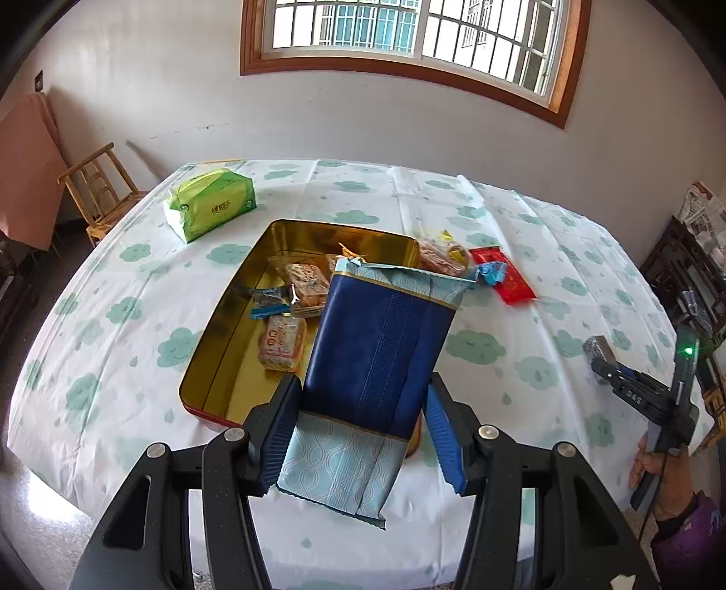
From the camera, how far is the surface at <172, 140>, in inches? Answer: 39.6 in
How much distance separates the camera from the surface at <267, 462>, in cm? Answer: 6.9 cm
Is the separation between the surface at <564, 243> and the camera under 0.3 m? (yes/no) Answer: no
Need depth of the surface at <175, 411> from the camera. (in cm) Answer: 19.9 cm
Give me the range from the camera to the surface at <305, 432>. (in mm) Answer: 104 mm
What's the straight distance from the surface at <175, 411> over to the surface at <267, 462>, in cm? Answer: 19.8 cm
